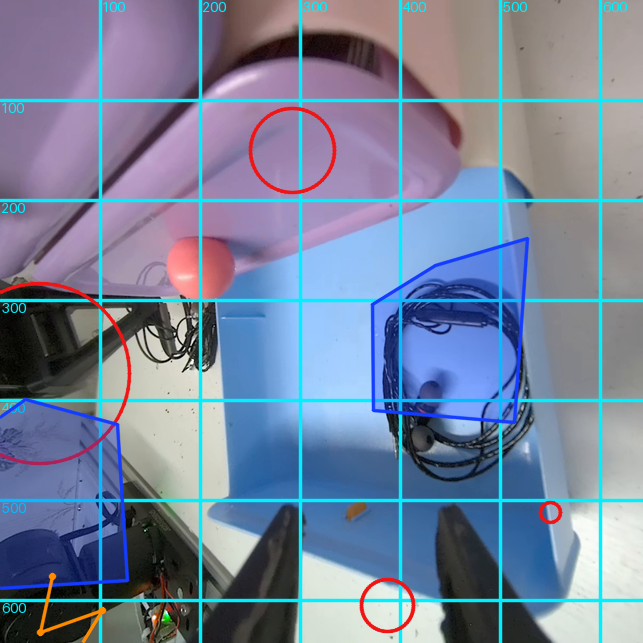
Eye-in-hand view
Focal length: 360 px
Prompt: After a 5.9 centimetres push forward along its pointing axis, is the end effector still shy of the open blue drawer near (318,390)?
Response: Yes.

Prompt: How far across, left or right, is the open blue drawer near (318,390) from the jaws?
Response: Approximately 3.1 centimetres left.

